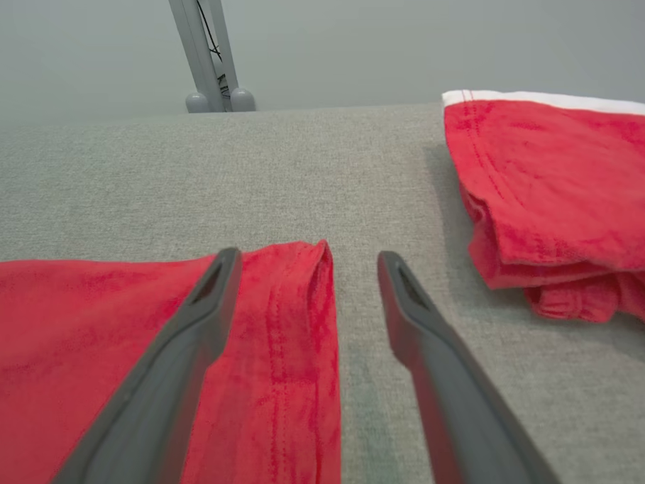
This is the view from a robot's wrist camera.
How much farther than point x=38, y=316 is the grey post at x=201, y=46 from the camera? 36.7 cm
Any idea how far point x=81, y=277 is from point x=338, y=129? 20.6 cm
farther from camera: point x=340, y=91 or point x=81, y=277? point x=340, y=91
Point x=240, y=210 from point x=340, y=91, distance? 44.3 cm
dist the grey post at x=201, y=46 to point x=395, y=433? 58.9 cm
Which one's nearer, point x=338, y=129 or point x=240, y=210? point x=240, y=210
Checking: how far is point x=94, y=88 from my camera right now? 56.1 cm
